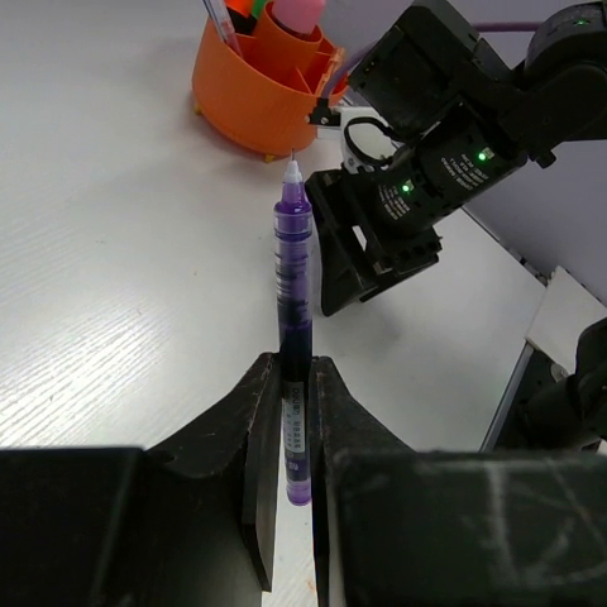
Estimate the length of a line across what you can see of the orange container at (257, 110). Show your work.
True size ≈ 10.4 cm
Opposite edges: (242, 146), (275, 35)
Size in the image = sqrt((275 - 242)^2 + (146 - 35)^2) = 116 px
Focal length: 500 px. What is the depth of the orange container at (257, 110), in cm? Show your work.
Distance from the camera = focal length * true size / size in the image = 500 * 10.4 / 116 = 44.8 cm
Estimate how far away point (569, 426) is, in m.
0.442
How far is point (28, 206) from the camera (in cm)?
36.8
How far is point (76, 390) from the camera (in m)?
0.314
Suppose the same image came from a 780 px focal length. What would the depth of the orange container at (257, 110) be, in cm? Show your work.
Distance from the camera = focal length * true size / size in the image = 780 * 10.4 / 116 = 69.9 cm
